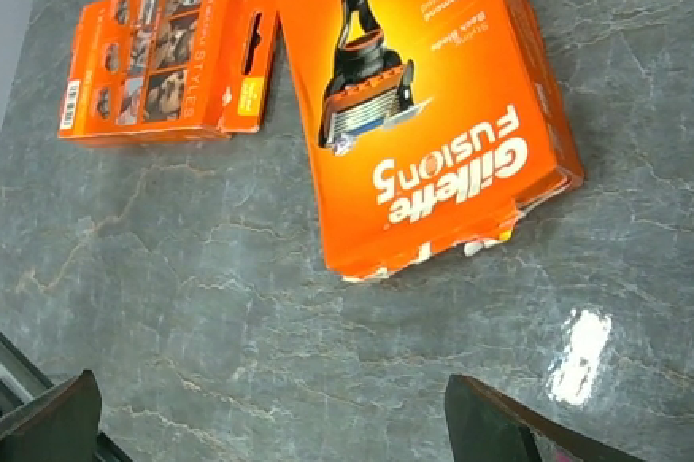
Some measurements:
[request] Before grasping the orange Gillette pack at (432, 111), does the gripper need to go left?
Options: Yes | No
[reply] No
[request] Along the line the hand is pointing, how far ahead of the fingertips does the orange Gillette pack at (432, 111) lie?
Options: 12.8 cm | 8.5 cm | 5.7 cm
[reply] 12.8 cm
